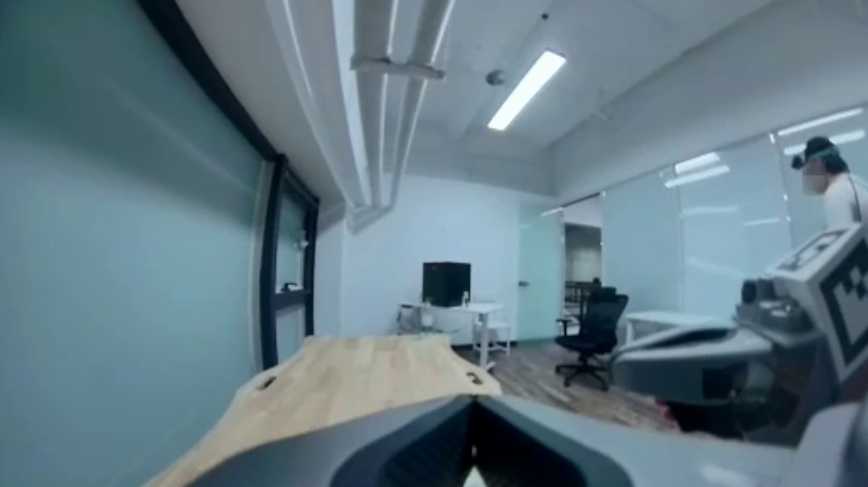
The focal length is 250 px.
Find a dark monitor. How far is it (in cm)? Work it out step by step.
Pixel: (445, 283)
Opposite edges: (422, 284), (469, 284)
Size in pixels = 469 - 422 = 47 px
Real size ≈ 53.6 cm
Distance from the camera = focal length × real size / size in pixels = 250 × 53.6 / 47 = 285.1 cm
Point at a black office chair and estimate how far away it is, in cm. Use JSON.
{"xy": [599, 341], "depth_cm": 252.4}
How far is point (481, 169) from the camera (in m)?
3.907
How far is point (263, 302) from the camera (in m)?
1.219
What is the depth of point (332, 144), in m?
1.575
